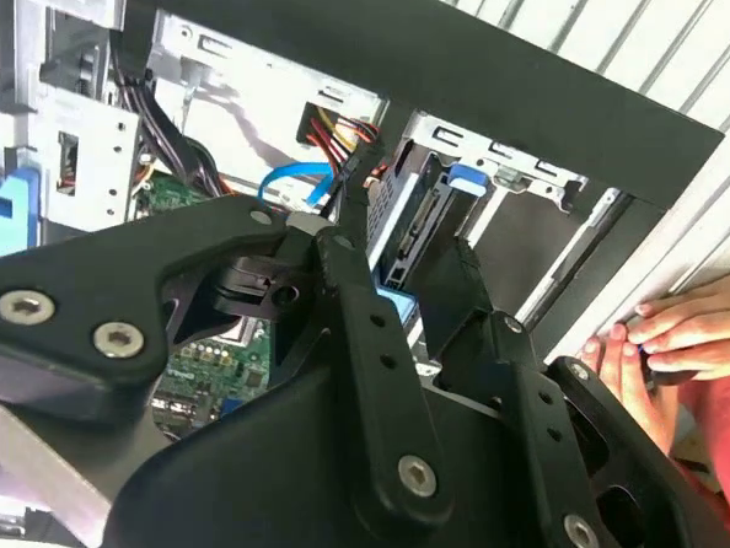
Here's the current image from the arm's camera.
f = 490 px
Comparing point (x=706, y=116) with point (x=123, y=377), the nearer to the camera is point (x=123, y=377).
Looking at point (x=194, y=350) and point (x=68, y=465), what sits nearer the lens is point (x=68, y=465).
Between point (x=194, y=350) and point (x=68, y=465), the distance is seventeen inches.
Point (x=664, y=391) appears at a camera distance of twenty inches.
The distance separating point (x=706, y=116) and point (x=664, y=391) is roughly eleven inches.
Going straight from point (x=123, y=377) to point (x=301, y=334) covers two inches.
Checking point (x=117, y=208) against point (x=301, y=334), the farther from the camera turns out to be point (x=117, y=208).
